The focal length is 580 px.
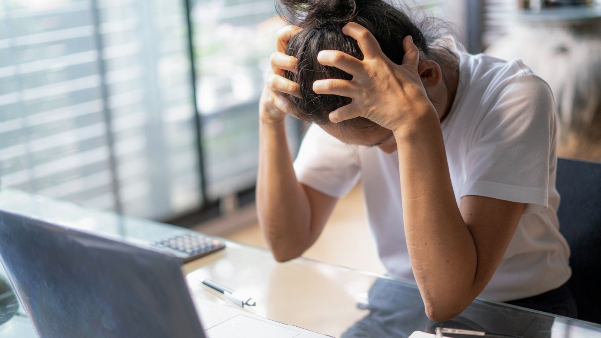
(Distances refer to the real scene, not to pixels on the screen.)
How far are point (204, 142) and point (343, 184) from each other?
5.09 ft

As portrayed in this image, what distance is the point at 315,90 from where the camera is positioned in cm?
76

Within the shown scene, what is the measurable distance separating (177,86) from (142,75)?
0.60 ft

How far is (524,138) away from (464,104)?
0.14 meters

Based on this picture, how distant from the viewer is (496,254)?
81 cm

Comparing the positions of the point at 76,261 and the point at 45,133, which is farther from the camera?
the point at 45,133

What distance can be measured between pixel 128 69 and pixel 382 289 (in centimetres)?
165

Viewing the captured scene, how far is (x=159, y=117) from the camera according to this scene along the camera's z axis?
2361 mm

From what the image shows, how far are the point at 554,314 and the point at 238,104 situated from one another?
6.94 ft

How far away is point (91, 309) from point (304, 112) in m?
0.39

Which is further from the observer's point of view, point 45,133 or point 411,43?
point 45,133

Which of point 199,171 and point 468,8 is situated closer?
point 199,171

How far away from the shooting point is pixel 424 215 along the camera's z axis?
78 cm

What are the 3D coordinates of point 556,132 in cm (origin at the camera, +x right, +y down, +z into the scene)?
(40, -6, 90)

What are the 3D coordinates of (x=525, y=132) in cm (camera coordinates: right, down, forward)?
(32, -5, 83)

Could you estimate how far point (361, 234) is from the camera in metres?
2.63

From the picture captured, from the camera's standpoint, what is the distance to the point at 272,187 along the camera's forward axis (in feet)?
3.47

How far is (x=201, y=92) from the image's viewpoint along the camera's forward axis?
8.29ft

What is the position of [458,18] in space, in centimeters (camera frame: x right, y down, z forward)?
(100, -95, 363)

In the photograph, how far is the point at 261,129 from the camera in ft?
3.45

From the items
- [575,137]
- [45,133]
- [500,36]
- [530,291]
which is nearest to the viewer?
[530,291]

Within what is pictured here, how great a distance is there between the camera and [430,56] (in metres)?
0.90

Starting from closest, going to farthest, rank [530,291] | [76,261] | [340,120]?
[76,261], [340,120], [530,291]
